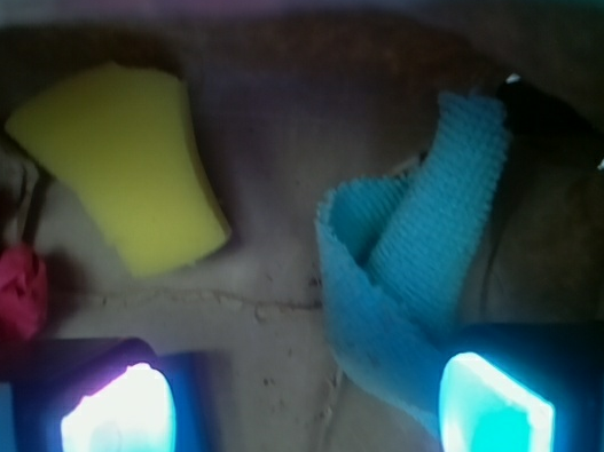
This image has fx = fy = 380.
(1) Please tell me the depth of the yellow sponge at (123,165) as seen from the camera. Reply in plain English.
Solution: Around 9.3 centimetres.
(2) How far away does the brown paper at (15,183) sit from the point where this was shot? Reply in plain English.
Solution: About 10.6 centimetres.
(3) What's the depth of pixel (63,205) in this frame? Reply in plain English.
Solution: The camera is 11.5 centimetres from pixel (63,205).
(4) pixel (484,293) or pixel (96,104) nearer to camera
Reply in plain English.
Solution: Pixel (96,104) is closer to the camera.
